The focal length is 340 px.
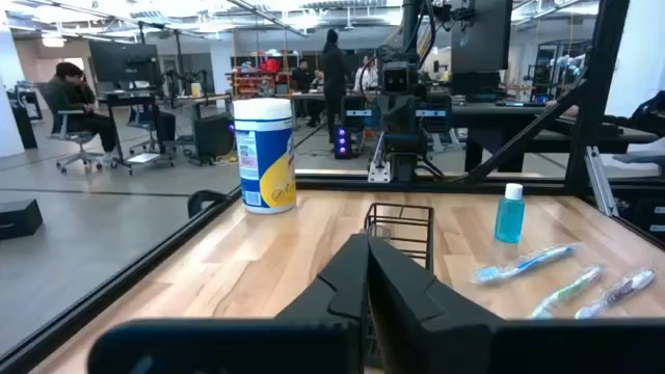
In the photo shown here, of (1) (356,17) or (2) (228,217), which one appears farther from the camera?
(1) (356,17)

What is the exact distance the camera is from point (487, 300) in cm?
40.1

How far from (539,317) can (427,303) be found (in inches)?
15.32

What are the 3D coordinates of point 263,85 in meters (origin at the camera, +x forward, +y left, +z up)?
(4.412, 0.944, 1.380)

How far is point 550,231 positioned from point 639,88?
11.822 ft

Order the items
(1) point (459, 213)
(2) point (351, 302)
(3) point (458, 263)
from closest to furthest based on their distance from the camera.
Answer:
(2) point (351, 302) < (3) point (458, 263) < (1) point (459, 213)

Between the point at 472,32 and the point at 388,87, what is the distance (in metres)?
0.833

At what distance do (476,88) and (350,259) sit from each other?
1.381 meters

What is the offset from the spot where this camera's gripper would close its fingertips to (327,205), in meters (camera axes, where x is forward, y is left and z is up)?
(0.595, 0.026, -0.011)

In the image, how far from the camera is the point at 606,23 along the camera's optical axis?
0.622m

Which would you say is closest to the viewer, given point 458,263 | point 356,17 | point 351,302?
point 351,302

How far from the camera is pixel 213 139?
160.66 inches

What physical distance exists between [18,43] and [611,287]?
6256 millimetres

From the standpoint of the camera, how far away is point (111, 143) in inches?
153.52

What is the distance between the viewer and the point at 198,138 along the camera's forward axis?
13.050 ft

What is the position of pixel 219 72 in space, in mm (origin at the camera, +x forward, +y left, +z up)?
(4834, 1667, 1711)

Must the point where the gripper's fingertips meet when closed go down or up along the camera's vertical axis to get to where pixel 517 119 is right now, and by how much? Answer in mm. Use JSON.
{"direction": "up", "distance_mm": 238}

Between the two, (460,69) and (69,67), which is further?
(69,67)

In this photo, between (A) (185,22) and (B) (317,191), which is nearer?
(B) (317,191)

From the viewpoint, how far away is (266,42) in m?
4.696

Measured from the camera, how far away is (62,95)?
137.98 inches

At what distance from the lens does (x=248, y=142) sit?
626 mm

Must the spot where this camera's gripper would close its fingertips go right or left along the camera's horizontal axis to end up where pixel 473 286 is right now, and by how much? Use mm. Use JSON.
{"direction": "right", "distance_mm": 165}

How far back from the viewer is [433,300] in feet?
0.211

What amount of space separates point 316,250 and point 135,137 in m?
4.795

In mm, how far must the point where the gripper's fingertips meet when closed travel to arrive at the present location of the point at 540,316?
363

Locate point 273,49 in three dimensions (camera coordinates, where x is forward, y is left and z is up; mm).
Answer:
(4699, 862, 1982)
